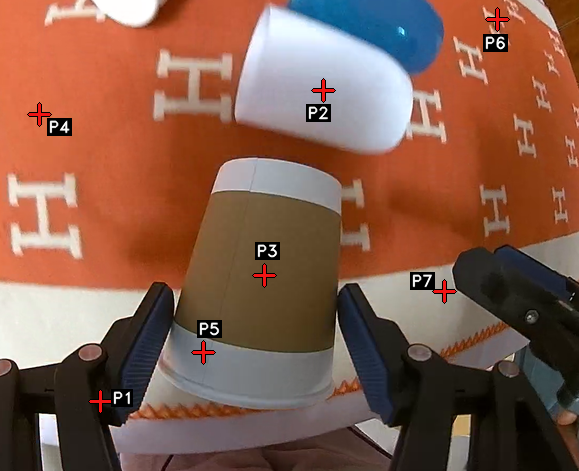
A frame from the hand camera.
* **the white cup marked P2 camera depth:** 15 cm
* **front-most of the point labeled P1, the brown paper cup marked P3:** The point labeled P1
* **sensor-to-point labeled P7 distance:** 24 cm
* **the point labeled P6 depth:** 30 cm
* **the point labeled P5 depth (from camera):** 10 cm
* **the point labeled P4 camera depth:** 14 cm
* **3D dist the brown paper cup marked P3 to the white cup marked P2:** 9 cm
